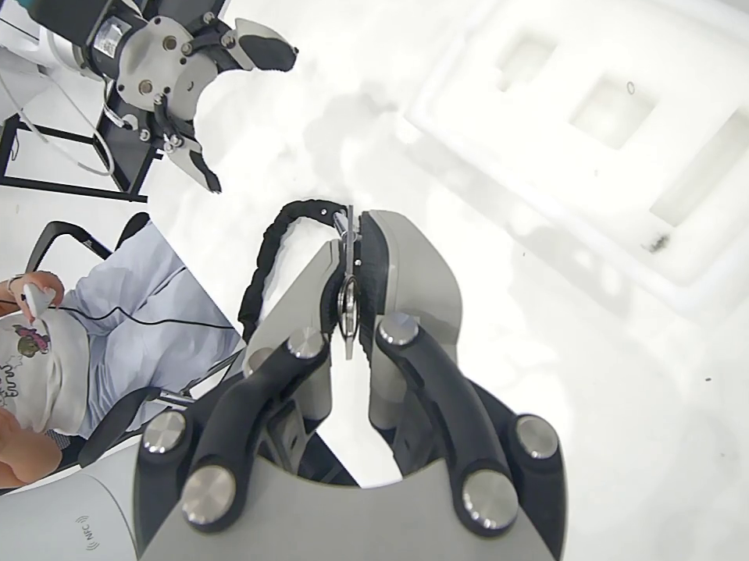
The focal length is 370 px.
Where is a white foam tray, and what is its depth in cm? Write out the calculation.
Location: (672, 129)
Edges: (565, 228), (721, 5)
Size in pixels = sqrt((721 - 565)^2 + (228 - 5)^2) = 272 px
True size ≈ 20.9 cm
Depth = focal length * true size / size in pixels = 370 * 20.9 / 272 = 28.4 cm
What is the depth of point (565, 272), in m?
0.347
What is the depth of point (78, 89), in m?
2.354
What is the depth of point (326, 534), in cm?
5.5
